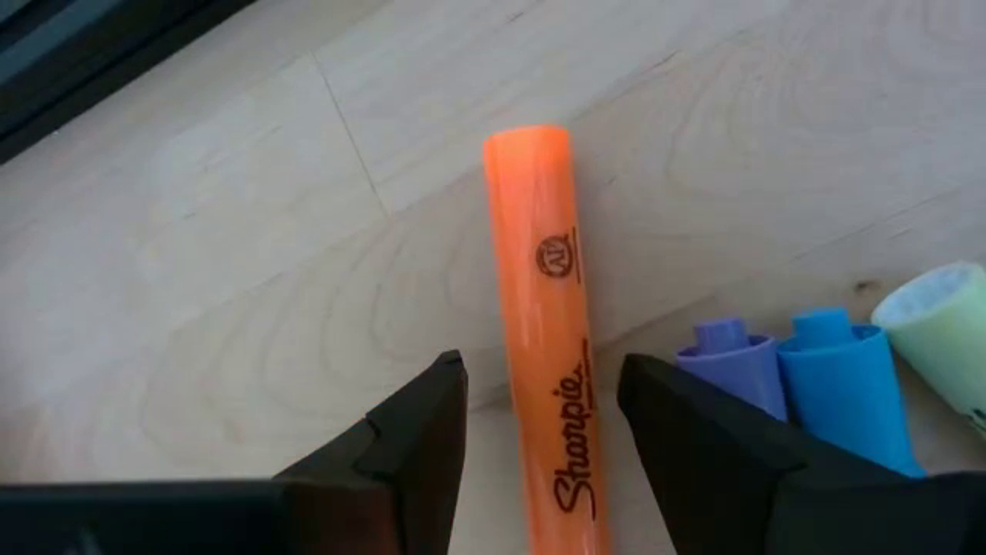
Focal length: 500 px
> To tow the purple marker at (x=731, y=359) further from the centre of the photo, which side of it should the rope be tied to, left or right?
right
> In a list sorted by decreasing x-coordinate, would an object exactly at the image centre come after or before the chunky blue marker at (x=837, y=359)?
after
